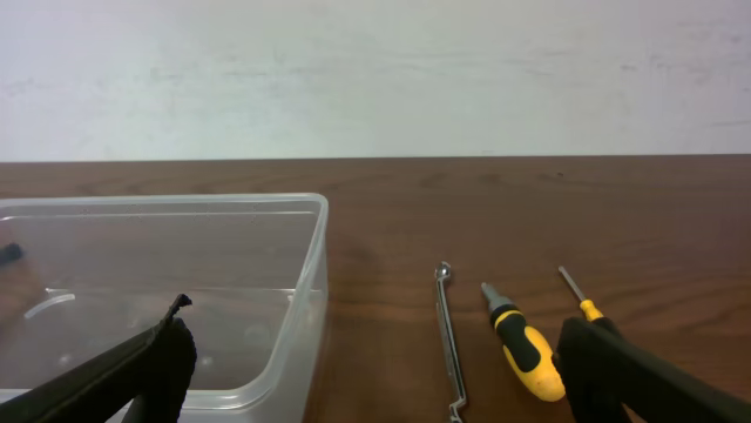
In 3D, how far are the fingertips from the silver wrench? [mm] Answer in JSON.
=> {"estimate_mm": 286}
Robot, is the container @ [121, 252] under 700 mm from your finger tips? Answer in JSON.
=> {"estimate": true}
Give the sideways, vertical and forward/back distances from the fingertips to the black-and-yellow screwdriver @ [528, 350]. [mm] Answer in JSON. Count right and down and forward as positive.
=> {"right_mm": 104, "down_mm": 120, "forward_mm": 121}
